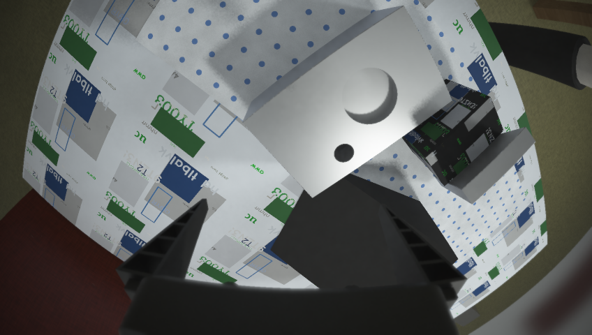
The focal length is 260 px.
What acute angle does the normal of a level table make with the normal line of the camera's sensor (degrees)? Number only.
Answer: 29
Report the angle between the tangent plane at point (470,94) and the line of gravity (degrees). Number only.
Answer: 0
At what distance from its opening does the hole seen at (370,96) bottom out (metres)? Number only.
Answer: 0.008
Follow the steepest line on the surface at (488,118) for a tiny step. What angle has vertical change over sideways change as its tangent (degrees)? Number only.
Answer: 0
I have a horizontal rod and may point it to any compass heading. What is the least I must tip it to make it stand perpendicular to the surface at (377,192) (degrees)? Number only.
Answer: 0
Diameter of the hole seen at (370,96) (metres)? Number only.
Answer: 0.044
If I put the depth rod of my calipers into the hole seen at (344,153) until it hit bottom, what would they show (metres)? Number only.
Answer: 0.023
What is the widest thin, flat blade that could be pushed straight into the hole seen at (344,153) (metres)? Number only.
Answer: 0.017
